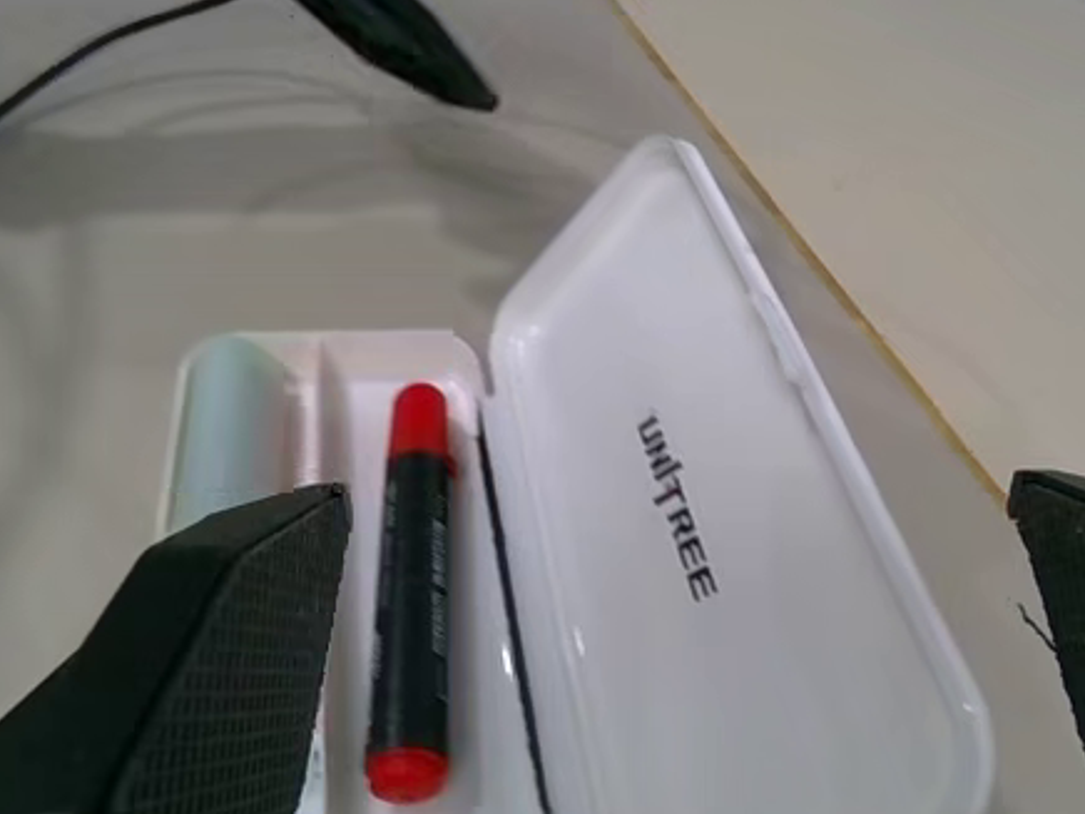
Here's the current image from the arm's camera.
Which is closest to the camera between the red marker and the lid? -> the lid
